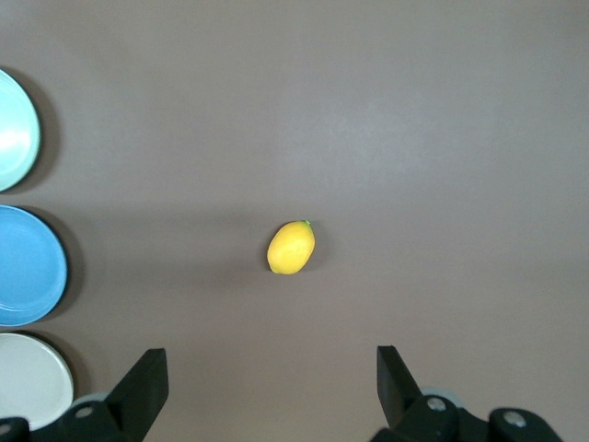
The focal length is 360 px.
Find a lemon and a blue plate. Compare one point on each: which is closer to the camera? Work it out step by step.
Lemon: pixel (291, 248), depth: about 52.0 cm
Blue plate: pixel (33, 264), depth: about 57.5 cm
Comparison: 52.0 < 57.5
Answer: lemon
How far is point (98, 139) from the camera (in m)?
0.563
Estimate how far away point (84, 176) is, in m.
0.570
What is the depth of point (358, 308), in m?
0.590
